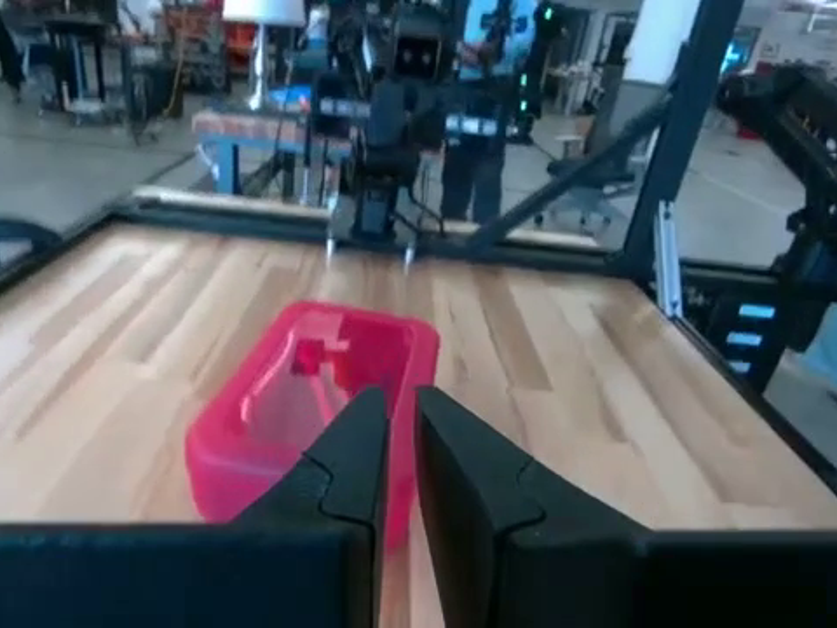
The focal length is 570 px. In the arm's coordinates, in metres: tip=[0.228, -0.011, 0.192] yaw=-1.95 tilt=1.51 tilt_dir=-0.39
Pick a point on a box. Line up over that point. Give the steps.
Box: at (300, 410)
Spot straight below the gripper: below the image
Gap right in the image ~ -0.036 m
Gap up in the image ~ 0.269 m
Image right, in the arm's axes = (cos(yaw), sin(yaw)) = (cos(-1.95), sin(-1.95)) = (-0.370, -0.929)
Image up, in the arm's axes = (-sin(yaw), cos(yaw)) = (0.929, -0.370)
Move = gap right * image right + gap up * image up = -0.036 * (-0.370, -0.929) + 0.269 * (0.929, -0.370) = (0.263, -0.066) m
Target = tip + move = (0.228, -0.011) + (0.263, -0.066) = (0.491, -0.077) m
Distance to move = sqrt(0.263**2 + (-0.066)**2) = 0.271 m
Lined up to begin with (within 0.02 m)? 0.271 >= 0.02, so no
